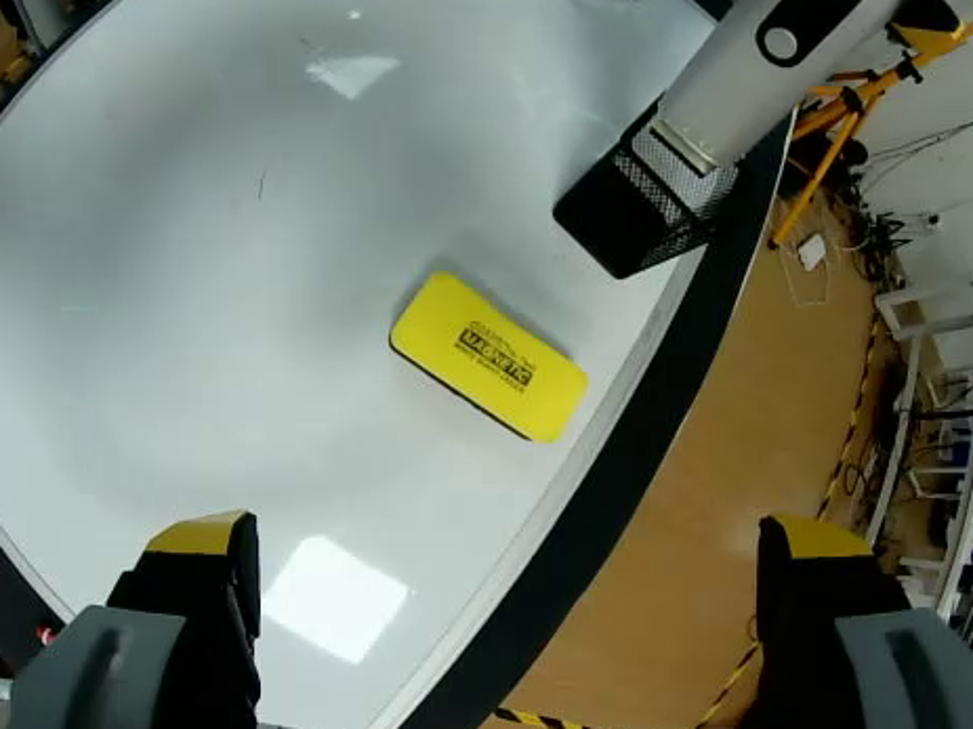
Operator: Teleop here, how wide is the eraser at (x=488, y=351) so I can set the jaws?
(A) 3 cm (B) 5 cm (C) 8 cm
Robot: B
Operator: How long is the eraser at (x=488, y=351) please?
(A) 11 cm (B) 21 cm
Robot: A
